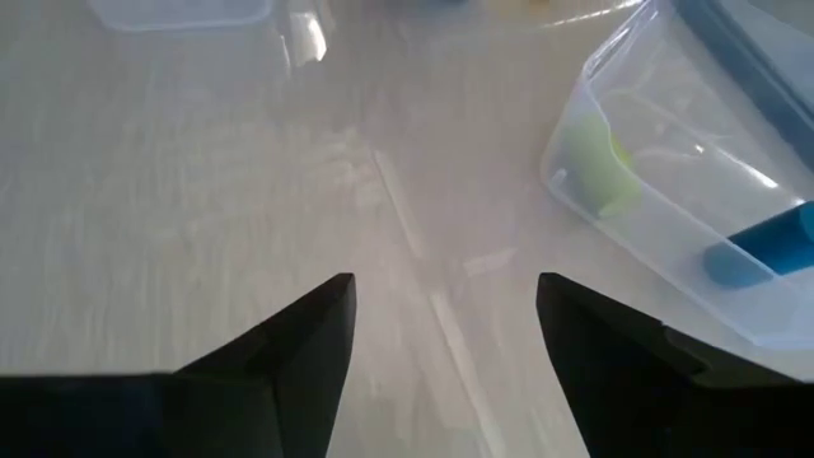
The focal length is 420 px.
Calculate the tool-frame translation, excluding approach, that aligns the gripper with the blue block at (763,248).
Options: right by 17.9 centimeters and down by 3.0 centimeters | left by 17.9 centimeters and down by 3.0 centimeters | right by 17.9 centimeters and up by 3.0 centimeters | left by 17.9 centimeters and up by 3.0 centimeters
right by 17.9 centimeters and down by 3.0 centimeters
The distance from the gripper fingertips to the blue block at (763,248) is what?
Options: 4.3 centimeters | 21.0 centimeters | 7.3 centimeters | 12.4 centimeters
21.0 centimeters
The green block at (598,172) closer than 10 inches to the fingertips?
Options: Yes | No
Yes
